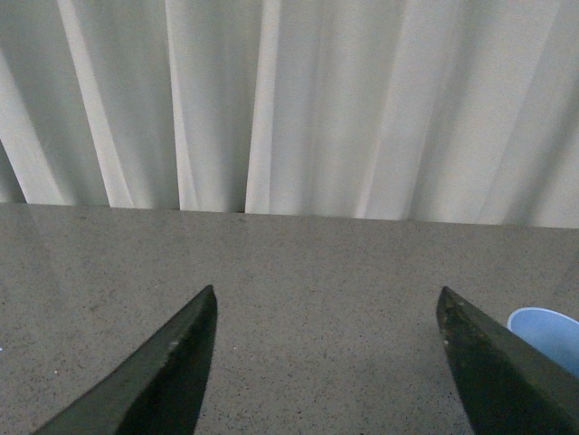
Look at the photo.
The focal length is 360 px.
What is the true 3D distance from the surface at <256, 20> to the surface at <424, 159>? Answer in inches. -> 13.6 inches
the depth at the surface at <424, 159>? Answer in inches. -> 24.1 inches
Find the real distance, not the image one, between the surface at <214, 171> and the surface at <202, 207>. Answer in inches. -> 3.2 inches
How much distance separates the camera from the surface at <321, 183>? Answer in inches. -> 25.3 inches
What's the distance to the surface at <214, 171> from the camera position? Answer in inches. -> 24.5 inches
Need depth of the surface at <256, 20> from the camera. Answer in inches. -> 20.0 inches
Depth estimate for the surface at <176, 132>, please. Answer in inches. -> 22.4 inches
